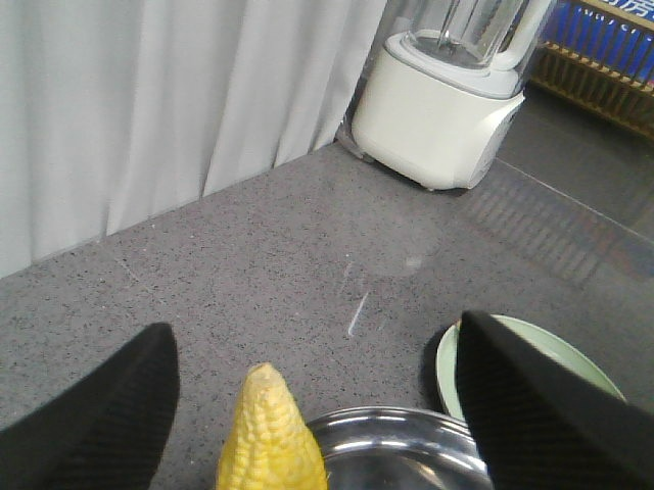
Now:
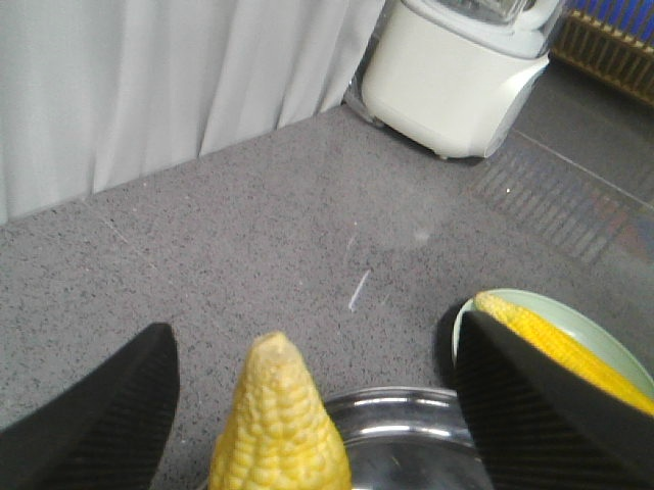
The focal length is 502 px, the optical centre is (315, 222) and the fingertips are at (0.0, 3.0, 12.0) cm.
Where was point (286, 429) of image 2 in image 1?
[273, 437]
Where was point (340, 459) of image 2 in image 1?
[317, 462]
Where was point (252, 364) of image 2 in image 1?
[247, 388]
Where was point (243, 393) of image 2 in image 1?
[241, 410]
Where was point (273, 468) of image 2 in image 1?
[264, 467]
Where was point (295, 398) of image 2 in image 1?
[280, 413]
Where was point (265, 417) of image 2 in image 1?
[257, 428]
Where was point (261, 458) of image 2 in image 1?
[255, 460]
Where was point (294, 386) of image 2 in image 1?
[279, 404]
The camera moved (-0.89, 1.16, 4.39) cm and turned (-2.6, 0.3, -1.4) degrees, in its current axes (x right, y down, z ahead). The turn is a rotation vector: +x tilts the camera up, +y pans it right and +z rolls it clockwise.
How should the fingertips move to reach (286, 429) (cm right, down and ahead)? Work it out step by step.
Same point in image 1: (273, 437)
Lens distortion: small
Corrected for the turn = (273, 437) rotated by (2.6, -0.3, 1.4) degrees = (266, 410)
Disparity in x = 266 - 286 = -20 px
Pixels from centre = 266 - 315 = -49 px
Depth = (focal length * move right - pixels from centre * move ahead) / disparity = (502 * (-0.89) - (-49) * 4.39) / (-20) = (-446.78 - (-215.11)) / (-20) = -231.67 / (-20) = 11.6 cm
Right of the camera = (x - centre x) * depth / focal length = (286 - 315) * 11.6 / 502 = -0.7 cm
Down from the camera = (y - centre y) * depth / focal length = (429 - 222) * 11.6 / 502 = 4.8 cm
From the fingertips = (right, down, depth) - fingertips = (-0.7, 4.8, 11.6) - (0.0, 3.0, 12.0) = (-0.7, 1.8, -0.4) cm
Between the fingers? maybe
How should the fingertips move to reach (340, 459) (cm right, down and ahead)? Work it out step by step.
Same point in image 1: (317, 462)
Lens distortion: small
Corrected for the turn = (317, 462) rotated by (2.6, -0.3, 1.4) degrees = (309, 435)
Disparity in x = 309 - 340 = -31 px
Pixels from centre = 309 - 315 = -6 px
Depth = (focal length * move right - pixels from centre * move ahead) / disparity = (502 * (-0.89) - (-6) * 4.39) / (-31) = (-446.78 - (-26.34)) / (-31) = -420.44 / (-31) = 13.6 cm
Right of the camera = (x - centre x) * depth / focal length = (340 - 315) * 13.6 / 502 = 0.7 cm
Down from the camera = (y - centre y) * depth / focal length = (459 - 222) * 13.6 / 502 = 6.4 cm
From the fingertips = (right, down, depth) - fingertips = (0.7, 6.4, 13.6) - (0.0, 3.0, 12.0) = (0.7, 3.4, 1.6) cm
Between the fingers? no
